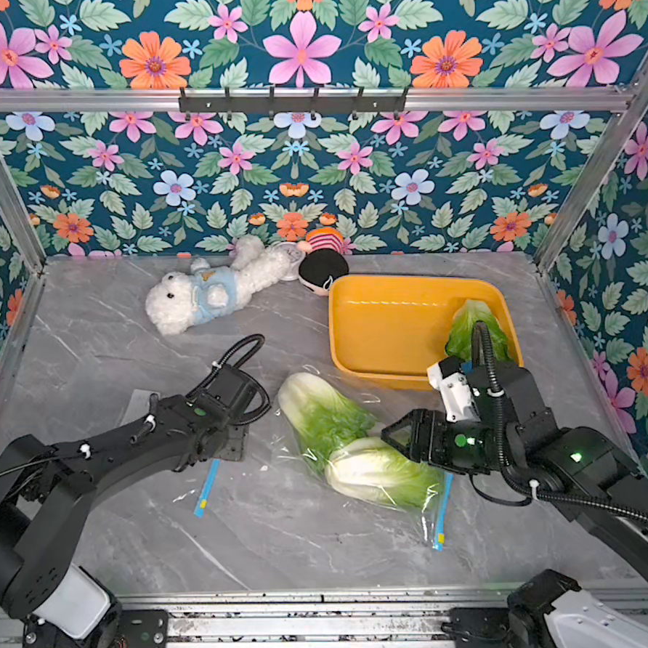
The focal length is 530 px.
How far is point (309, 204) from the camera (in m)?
1.154
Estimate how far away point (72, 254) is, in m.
1.251
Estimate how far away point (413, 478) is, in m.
0.824
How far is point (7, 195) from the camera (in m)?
1.090
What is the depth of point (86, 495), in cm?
45.5
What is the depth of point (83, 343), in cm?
108.7
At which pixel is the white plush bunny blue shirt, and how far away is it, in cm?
(175, 302), 104.0 cm
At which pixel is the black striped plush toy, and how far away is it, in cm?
(323, 259), 113.4 cm
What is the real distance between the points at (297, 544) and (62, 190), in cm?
82.9
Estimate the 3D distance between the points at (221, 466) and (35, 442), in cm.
47.1
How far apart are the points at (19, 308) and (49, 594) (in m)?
0.846
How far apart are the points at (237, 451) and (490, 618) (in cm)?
43.4
